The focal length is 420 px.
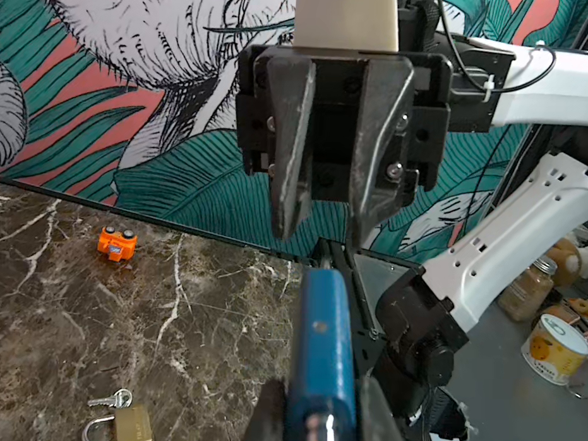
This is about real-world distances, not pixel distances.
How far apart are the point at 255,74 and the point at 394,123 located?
6.9 cm

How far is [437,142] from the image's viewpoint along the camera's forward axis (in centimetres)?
19.6

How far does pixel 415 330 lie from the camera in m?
0.44

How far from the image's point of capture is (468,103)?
0.901 feet

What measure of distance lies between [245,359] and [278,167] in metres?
0.40

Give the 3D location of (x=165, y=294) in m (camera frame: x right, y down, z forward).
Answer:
(-0.155, 0.080, 0.546)

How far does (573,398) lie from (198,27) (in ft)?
2.48

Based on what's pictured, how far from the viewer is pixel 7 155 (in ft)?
2.22

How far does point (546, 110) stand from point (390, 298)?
23.9 centimetres

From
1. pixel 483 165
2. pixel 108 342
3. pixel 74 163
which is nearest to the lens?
pixel 108 342

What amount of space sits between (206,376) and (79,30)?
0.47 metres

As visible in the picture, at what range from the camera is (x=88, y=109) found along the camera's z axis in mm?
649

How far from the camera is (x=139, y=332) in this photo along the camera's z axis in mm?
491

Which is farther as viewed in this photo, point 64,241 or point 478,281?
point 64,241

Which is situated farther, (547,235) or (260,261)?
(260,261)

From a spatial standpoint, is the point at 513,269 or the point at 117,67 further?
the point at 117,67

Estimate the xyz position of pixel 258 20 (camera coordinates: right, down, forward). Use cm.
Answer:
(-5.2, -27.6, 59.6)

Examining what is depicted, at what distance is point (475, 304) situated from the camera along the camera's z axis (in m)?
0.43

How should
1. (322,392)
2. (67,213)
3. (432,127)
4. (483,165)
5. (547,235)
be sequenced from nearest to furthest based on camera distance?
(322,392) < (432,127) < (547,235) < (67,213) < (483,165)

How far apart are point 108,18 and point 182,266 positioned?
1.125 ft

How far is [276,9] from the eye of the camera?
1.932 ft

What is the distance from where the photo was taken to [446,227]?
79.3cm

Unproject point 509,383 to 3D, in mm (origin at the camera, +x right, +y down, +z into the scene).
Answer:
(310, 213, 627)
